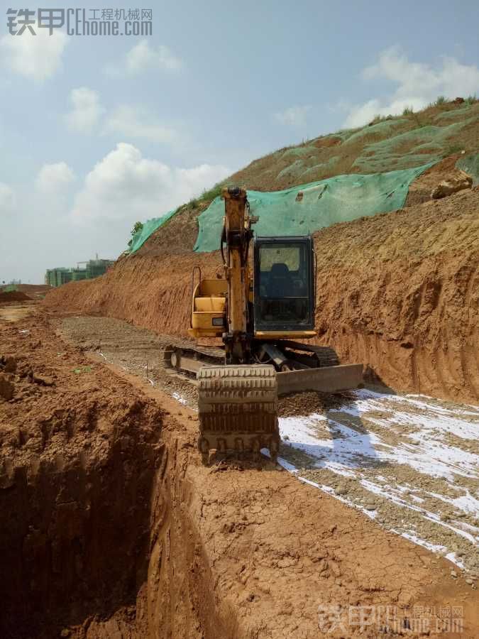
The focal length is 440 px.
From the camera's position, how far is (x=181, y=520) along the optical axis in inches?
172

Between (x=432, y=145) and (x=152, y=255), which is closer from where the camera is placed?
(x=432, y=145)

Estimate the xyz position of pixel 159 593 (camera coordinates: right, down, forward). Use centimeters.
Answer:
(-84, 287, 460)

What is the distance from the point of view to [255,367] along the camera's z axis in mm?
4656

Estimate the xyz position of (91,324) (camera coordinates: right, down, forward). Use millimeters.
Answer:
(-6396, 231, 19078)

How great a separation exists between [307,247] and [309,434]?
10.1ft

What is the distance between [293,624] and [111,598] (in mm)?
3334

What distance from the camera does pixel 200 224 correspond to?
68.2 ft

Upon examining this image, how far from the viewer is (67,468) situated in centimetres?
508

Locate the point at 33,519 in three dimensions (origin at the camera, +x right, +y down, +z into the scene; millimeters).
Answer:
(-2346, 2277, 5020)

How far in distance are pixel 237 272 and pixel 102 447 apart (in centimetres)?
300

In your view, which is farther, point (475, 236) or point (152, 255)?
point (152, 255)

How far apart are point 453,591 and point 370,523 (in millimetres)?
805

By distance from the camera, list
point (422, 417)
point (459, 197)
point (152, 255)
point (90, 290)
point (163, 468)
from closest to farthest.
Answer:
point (163, 468) < point (422, 417) < point (459, 197) < point (152, 255) < point (90, 290)

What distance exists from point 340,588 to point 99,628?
341cm

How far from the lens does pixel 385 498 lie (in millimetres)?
3953

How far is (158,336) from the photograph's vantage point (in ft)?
52.6

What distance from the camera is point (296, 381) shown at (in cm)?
672

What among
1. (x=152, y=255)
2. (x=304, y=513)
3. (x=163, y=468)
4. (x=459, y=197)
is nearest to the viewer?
(x=304, y=513)

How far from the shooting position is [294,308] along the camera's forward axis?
24.1 feet

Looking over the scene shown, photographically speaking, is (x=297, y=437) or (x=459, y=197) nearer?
(x=297, y=437)

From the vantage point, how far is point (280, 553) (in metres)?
3.20

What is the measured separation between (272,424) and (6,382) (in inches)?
149
